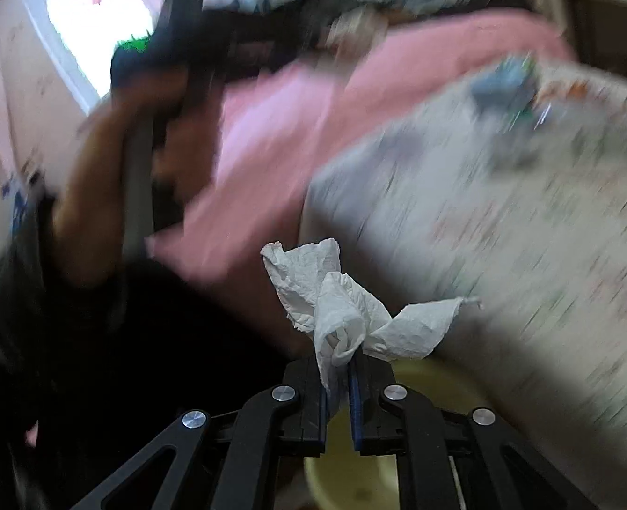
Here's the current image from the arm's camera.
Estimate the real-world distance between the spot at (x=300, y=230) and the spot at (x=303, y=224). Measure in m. 0.010 meters
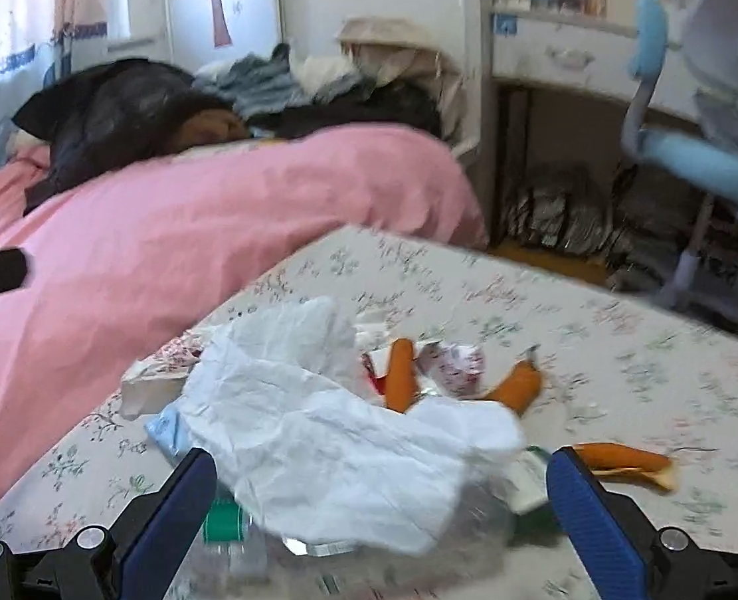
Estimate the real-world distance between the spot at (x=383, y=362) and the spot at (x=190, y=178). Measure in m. 0.445 meters
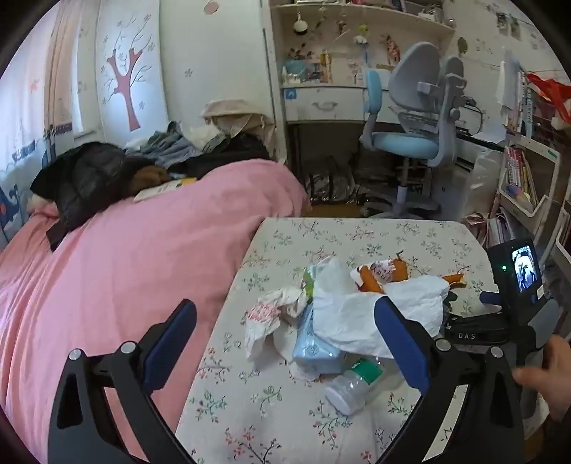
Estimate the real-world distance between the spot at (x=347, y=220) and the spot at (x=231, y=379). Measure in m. 0.342 meters
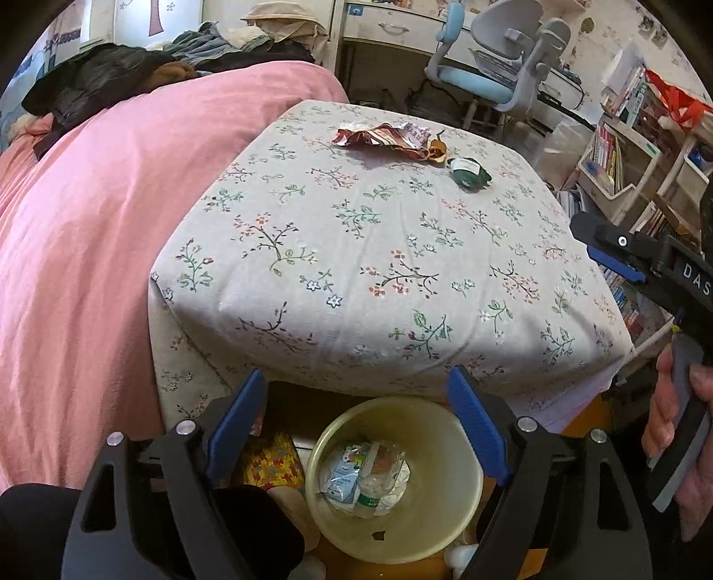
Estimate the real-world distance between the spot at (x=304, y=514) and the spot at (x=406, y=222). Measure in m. 0.398 meters
